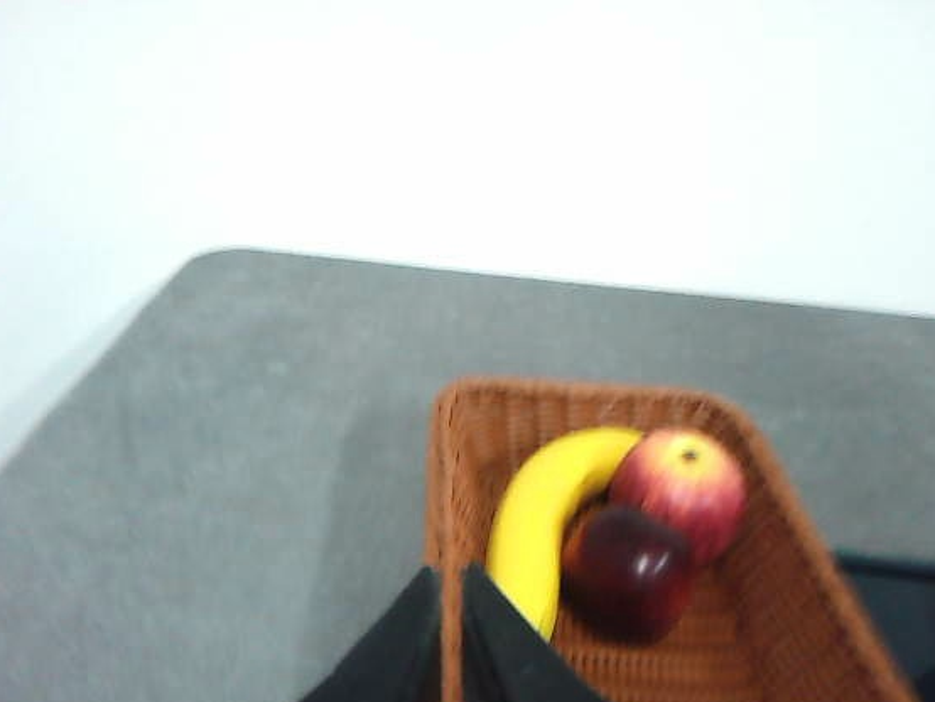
Measured side to side, is the dark maroon fruit at (628, 574) larger than 14 centimetres?
[a] Yes [b] No

b

Guess how far the banana at (549, 513) is from the lens.
[a] 24.9 centimetres [b] 40.0 centimetres

b

How far away from the viewer does the dark maroon fruit at (628, 574) sit?
[a] 62.9 centimetres [b] 199.1 centimetres [c] 35.4 centimetres [d] 111.9 centimetres

c

how far away is the red-orange fruit at (679, 488) from the camera in this shot
[a] 352.7 centimetres [b] 169.3 centimetres [c] 39.0 centimetres [d] 81.3 centimetres

c

